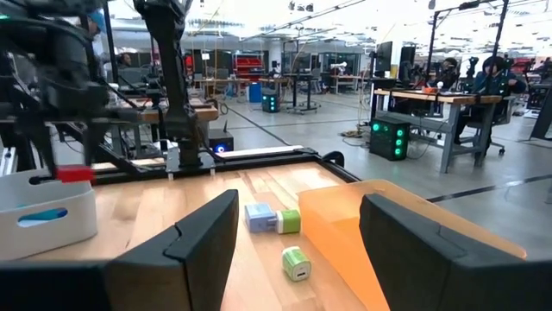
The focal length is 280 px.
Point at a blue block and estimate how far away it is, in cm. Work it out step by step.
Pixel: (260, 214)
Endpoints: (245, 218), (275, 216)
Apparent size = sqrt((275 - 245)^2 + (218 - 216)^2) = 30 px
Real size: about 5.0 cm
Distance = focal length * real size / apparent size = 280 * 5.0 / 30 = 46.7 cm
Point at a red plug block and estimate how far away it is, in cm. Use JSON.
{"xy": [72, 173], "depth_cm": 38.6}
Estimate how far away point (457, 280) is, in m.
0.056
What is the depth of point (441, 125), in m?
3.111
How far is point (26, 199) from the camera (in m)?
0.540
